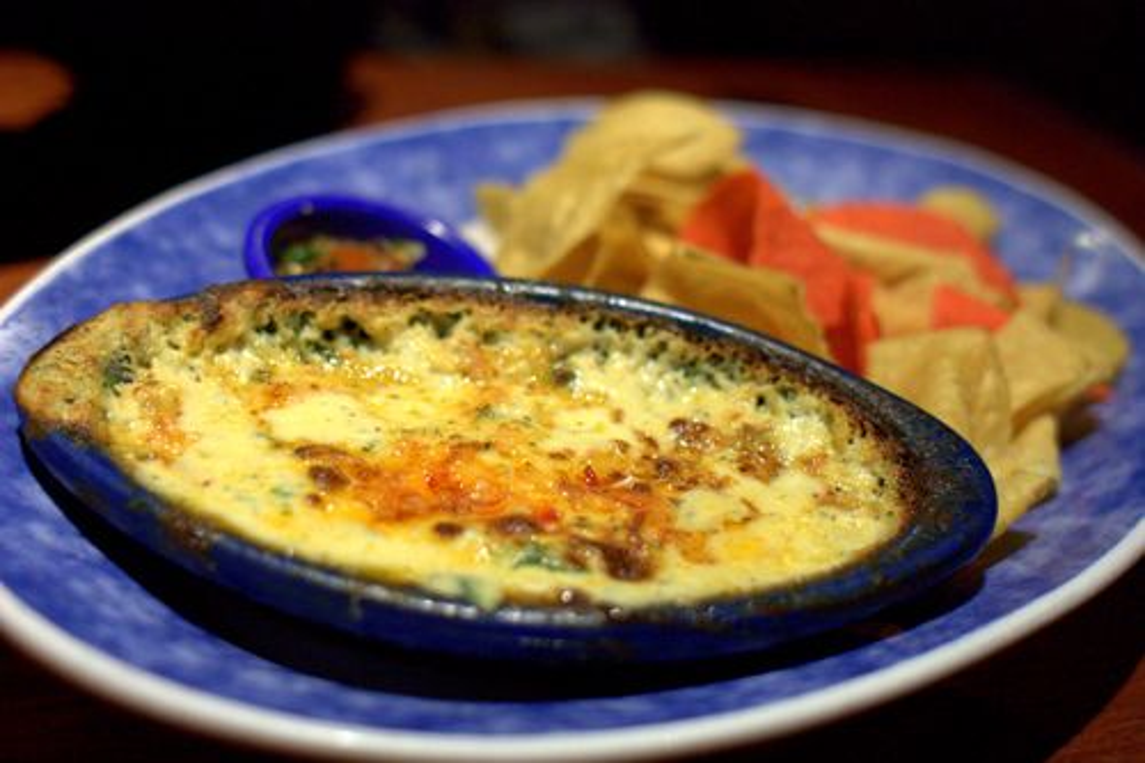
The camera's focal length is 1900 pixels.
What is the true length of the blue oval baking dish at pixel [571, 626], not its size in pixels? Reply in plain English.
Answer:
I'd say 0.185 m.
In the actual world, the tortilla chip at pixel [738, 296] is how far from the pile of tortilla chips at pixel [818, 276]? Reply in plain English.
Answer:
Close to 0.038 m.
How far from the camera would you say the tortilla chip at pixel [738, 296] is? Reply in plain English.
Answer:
About 0.494 m.
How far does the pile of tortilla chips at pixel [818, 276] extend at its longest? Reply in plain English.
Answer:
I'd put the pile of tortilla chips at pixel [818, 276] at 0.184 m.
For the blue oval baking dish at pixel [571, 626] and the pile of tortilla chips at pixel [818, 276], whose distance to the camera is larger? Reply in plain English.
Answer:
The more distant is the pile of tortilla chips.
